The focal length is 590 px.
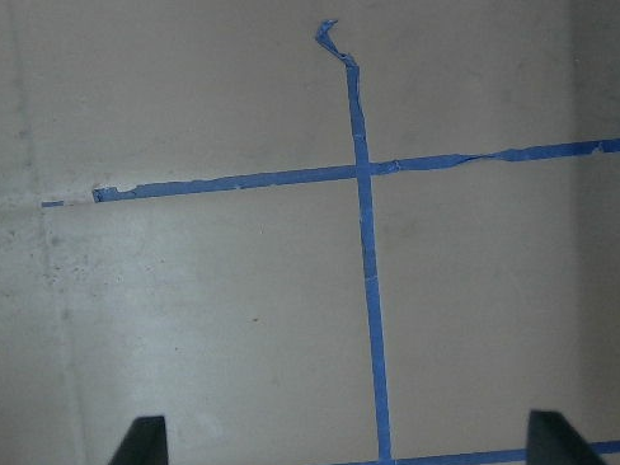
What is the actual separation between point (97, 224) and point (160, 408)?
0.158m

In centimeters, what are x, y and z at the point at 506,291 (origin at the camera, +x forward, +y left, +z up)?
(46.5, -15.4, -4.6)

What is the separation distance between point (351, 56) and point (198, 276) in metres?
0.207

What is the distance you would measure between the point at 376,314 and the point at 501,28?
237 mm

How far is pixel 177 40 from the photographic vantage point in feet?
1.437

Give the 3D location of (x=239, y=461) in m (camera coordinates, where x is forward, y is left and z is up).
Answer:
(0.490, 0.058, -0.188)

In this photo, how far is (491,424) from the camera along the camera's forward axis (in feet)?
1.582

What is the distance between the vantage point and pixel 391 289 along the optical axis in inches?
18.33

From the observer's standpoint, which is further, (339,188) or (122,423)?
(122,423)

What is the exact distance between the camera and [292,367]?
1.564 ft

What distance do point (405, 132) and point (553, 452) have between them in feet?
1.111

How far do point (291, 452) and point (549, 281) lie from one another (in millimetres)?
249

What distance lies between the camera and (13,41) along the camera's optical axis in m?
0.440

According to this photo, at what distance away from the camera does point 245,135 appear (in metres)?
0.448

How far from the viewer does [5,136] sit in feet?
1.480

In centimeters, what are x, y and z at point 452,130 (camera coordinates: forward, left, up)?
(44.6, -10.9, 7.8)

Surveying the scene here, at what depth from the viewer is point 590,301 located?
0.465 metres

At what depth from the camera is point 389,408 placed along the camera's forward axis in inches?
18.93

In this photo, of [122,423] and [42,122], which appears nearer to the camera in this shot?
[42,122]

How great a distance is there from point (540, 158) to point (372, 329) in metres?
0.185

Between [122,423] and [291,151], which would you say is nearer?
[291,151]
